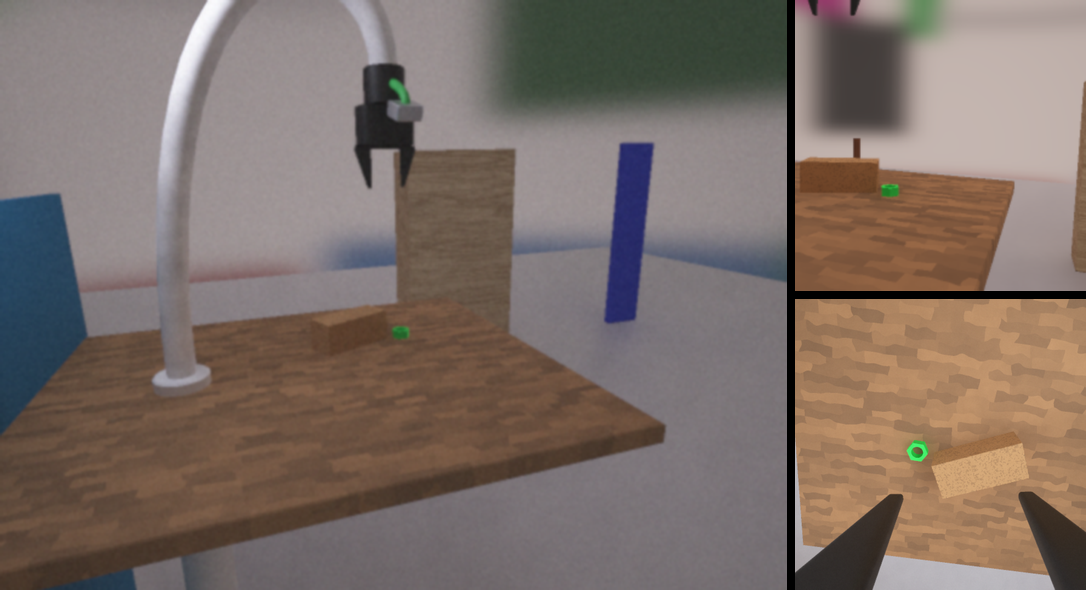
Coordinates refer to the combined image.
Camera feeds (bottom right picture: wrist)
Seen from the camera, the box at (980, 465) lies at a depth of 38.6 cm.
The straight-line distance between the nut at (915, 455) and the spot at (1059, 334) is 30.5 cm.
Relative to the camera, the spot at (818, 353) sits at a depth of 40.3 cm.
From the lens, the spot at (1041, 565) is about 52.7 cm away.
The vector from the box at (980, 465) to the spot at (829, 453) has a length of 27.8 cm.
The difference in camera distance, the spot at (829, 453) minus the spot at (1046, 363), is 7.7 cm.
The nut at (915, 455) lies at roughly 44.4 cm from the camera.
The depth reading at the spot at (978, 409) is 41.8 cm.
